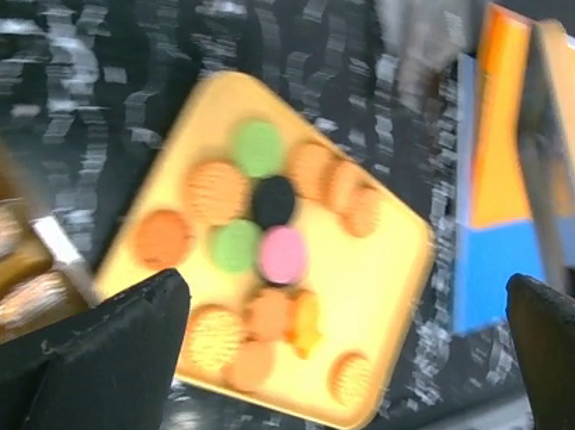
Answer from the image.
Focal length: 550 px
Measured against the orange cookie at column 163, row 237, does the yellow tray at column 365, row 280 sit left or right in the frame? Right.
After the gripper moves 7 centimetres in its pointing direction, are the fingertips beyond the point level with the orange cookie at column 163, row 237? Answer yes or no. No.
